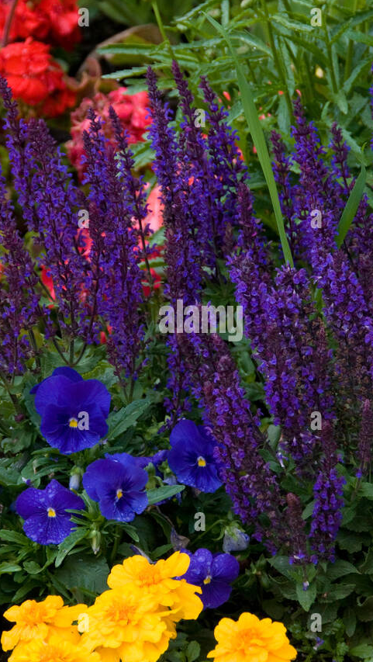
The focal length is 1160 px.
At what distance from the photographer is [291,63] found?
3.71m

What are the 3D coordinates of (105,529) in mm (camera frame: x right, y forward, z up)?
(-185, 2657, -456)

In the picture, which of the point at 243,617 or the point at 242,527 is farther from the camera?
the point at 242,527

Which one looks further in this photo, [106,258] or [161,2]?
[161,2]

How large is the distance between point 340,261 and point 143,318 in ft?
2.01

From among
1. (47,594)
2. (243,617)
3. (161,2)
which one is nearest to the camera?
(243,617)

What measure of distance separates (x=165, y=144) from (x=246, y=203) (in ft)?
0.84

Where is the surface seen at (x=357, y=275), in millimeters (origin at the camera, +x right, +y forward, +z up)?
(406, 2757, 131)

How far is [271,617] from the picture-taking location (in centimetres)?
275

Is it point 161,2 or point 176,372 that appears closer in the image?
point 176,372

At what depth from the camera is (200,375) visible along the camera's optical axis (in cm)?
261

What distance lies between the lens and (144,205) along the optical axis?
2.91m

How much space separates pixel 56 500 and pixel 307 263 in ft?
3.18

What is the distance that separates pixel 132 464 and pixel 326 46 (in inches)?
53.9

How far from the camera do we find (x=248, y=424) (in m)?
2.46

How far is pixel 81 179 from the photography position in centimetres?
425

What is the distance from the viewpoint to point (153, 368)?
2969 mm

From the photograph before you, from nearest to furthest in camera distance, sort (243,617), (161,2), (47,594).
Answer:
(243,617), (47,594), (161,2)

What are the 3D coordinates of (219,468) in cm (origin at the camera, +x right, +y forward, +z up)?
(8, 274, -33)

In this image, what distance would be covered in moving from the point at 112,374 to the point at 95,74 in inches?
86.7

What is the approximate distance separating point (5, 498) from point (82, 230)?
73cm

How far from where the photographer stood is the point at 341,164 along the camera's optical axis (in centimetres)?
278

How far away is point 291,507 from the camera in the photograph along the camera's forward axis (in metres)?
2.34
